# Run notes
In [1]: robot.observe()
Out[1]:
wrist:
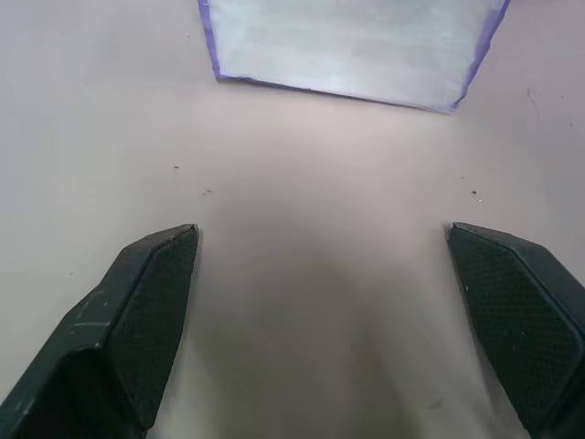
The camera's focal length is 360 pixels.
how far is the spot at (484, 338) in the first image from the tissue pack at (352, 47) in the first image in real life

roughly 8.6 centimeters

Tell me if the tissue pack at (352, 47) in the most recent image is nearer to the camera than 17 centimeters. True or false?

true

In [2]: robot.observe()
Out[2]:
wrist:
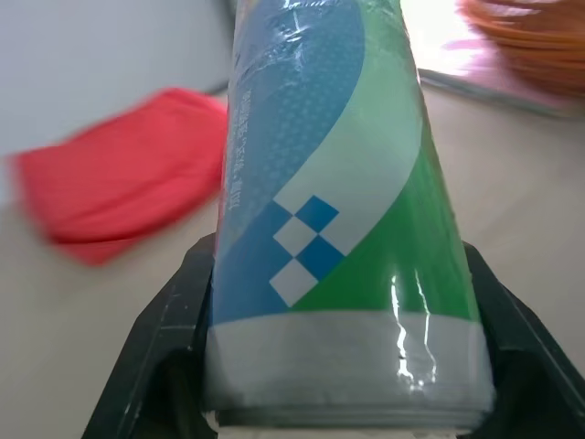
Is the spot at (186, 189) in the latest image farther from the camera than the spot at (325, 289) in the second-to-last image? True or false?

true

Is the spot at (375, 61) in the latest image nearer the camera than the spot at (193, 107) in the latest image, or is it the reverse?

the spot at (375, 61) in the latest image

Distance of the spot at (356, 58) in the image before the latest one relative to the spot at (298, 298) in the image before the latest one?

roughly 7.4 centimeters

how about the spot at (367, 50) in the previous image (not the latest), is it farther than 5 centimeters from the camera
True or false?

true

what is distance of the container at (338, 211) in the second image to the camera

roughly 5.7 centimeters

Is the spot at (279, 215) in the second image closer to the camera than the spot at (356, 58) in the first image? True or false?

true

